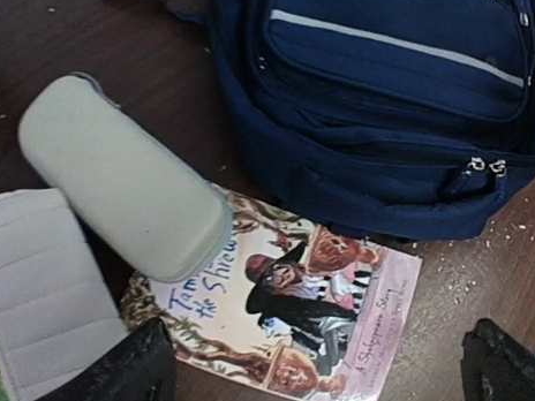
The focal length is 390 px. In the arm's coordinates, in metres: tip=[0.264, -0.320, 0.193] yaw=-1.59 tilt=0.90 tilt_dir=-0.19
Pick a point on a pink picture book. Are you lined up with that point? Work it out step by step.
Pink picture book: at (306, 305)
Spot straight below the gripper: (264, 329)
Error right in the image ≈ 0.029 m
Error up in the image ≈ 0.019 m
Image right, in the arm's axes = (cos(yaw), sin(yaw)) = (cos(-1.59), sin(-1.59)) = (-0.019, -1.000)
Image up, in the arm's axes = (-sin(yaw), cos(yaw)) = (1.000, -0.019)
Move = error right × image right + error up × image up = 0.029 × (-0.019, -1.000) + 0.019 × (1.000, -0.019) = (0.018, -0.029) m
New position = tip + move = (0.264, -0.320) + (0.018, -0.029) = (0.282, -0.349) m
Distance to move = √(0.018² + (-0.029)²) = 0.034 m
Lined up (within 0.02 m)? 0.034 ≥ 0.02, so no
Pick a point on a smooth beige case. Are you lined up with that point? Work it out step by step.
Smooth beige case: at (121, 179)
Spot straight below the gripper: (264, 329)
Error right in the image ≈ -0.101 m
Error up in the image ≈ 0.086 m
Image right, in the arm's axes = (cos(yaw), sin(yaw)) = (cos(-1.59), sin(-1.59)) = (-0.019, -1.000)
Image up, in the arm's axes = (-sin(yaw), cos(yaw)) = (1.000, -0.019)
Move = error right × image right + error up × image up = -0.101 × (-0.019, -1.000) + 0.086 × (1.000, -0.019) = (0.088, 0.099) m
New position = tip + move = (0.264, -0.320) + (0.088, 0.099) = (0.352, -0.221) m
Distance to move = √(0.088² + 0.099²) = 0.132 m
Lined up (within 0.02 m)? 0.132 ≥ 0.02, so no
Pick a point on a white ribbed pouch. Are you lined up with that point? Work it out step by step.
White ribbed pouch: at (35, 288)
Spot straight below the gripper: (264, 329)
Error right in the image ≈ -0.144 m
Error up in the image ≈ 0.008 m
Image right, in the arm's axes = (cos(yaw), sin(yaw)) = (cos(-1.59), sin(-1.59)) = (-0.019, -1.000)
Image up, in the arm's axes = (-sin(yaw), cos(yaw)) = (1.000, -0.019)
Move = error right × image right + error up × image up = -0.144 × (-0.019, -1.000) + 0.008 × (1.000, -0.019) = (0.011, 0.144) m
New position = tip + move = (0.264, -0.320) + (0.011, 0.144) = (0.275, -0.176) m
Distance to move = √(0.011² + 0.144²) = 0.144 m
Lined up (within 0.02 m)? 0.144 ≥ 0.02, so no
